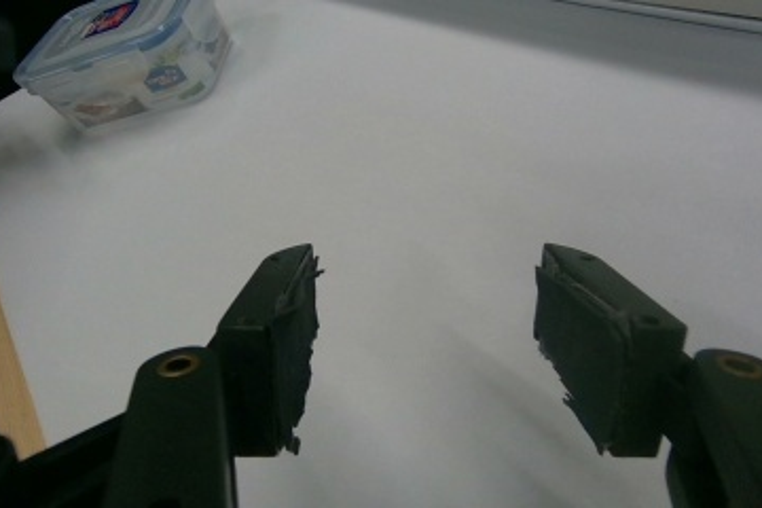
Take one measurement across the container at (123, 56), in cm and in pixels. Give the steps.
Actual size ≈ 13.3 cm
Edges: (17, 84), (227, 32)
Apparent size = √((227 - 17)² + (84 - 32)²) = 216 px
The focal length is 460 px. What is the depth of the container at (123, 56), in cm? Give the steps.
Distance = focal length × actual size / apparent size = 460 × 13.3 / 216 = 28.3 cm
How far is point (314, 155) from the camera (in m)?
0.237
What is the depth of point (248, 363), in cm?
7.0
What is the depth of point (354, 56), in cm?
27.8
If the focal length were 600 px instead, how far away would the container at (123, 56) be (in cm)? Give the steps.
Distance = focal length × actual size / apparent size = 600 × 13.3 / 216 = 36.9 cm
